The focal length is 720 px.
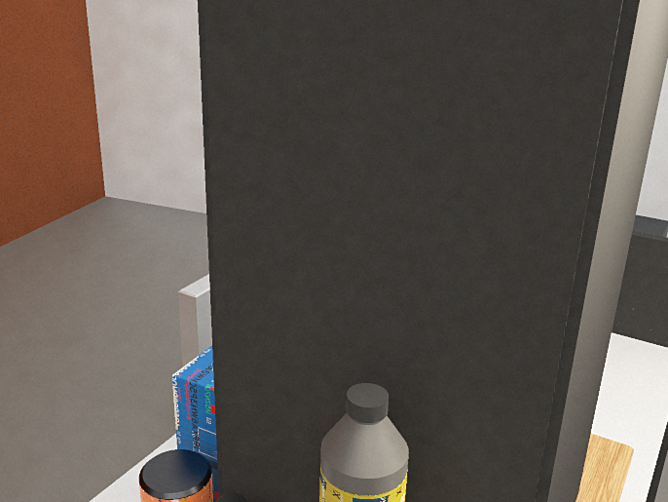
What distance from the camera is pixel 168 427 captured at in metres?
2.051

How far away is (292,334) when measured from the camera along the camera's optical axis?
0.619 meters

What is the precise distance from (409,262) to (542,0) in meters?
0.203

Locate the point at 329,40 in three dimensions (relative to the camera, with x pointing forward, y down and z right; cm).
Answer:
(50.7, -14.9, -0.3)

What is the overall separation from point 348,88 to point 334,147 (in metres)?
0.046

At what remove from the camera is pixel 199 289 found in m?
1.760

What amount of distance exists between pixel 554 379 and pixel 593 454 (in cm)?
50.4

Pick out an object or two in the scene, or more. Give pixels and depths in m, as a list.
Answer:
- bottle (363, 468): 0.506 m

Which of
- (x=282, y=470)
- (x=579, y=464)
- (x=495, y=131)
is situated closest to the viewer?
(x=495, y=131)

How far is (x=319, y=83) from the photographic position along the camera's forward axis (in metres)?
0.523

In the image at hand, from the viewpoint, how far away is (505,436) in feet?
1.807

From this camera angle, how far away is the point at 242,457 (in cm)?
70.5

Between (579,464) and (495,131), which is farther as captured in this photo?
(579,464)

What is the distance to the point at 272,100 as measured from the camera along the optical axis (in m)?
0.548

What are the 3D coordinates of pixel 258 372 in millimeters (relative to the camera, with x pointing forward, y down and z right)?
(655, 111, -69)

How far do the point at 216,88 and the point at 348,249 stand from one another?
16.5 cm

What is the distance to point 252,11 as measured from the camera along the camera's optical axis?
20.82 inches
